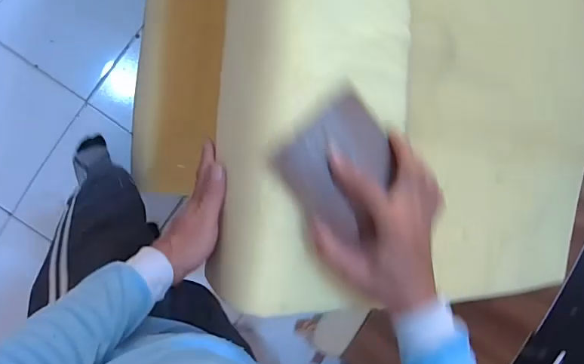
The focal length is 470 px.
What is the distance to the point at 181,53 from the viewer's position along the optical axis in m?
1.121

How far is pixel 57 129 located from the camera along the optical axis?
119.3 cm

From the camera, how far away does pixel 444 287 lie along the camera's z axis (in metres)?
0.584

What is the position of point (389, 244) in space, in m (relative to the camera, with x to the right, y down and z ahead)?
(0.092, 0.055, 0.424)

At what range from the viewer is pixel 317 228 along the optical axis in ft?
1.457

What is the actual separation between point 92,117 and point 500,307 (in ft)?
3.987

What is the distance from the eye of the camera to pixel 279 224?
0.454 m

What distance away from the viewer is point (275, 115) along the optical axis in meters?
0.448

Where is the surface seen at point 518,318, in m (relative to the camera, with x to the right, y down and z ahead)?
(0.602, 0.326, 1.063)

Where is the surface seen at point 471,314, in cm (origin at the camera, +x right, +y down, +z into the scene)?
(46.3, 31.4, 107.4)

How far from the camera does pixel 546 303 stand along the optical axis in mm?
1069

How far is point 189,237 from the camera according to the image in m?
0.478

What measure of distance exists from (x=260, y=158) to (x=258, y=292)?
135 millimetres

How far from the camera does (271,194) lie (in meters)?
0.454

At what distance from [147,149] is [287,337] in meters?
0.807
